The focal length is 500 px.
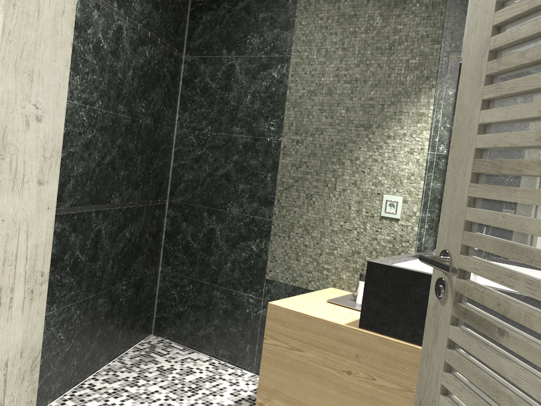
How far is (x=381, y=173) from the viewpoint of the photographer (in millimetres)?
2954

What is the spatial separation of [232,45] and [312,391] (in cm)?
246

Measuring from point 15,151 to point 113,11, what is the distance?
2.52 meters

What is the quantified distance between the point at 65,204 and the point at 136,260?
99 cm

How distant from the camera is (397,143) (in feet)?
9.48

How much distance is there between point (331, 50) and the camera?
319 cm

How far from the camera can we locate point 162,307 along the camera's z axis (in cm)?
409

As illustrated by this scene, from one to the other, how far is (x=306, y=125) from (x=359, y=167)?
494mm

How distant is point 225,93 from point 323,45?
87 cm

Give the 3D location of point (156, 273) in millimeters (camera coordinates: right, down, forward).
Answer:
(-876, 546, 4070)

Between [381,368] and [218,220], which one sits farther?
[218,220]

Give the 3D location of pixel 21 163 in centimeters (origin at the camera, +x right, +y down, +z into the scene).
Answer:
(-34, -6, 76)

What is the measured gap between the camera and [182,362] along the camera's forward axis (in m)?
3.63

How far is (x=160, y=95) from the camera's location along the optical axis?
12.2 feet

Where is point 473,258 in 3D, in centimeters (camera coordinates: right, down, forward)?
(53, 15, 127)

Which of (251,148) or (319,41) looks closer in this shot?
(319,41)

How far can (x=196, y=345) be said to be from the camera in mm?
3862

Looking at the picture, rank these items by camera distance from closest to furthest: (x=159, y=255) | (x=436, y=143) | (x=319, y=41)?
(x=436, y=143), (x=319, y=41), (x=159, y=255)

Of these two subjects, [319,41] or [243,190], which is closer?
[319,41]

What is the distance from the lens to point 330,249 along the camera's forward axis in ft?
10.4

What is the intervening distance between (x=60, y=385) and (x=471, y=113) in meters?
2.70

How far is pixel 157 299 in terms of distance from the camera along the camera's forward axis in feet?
13.5

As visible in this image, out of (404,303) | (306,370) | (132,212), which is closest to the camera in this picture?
(404,303)
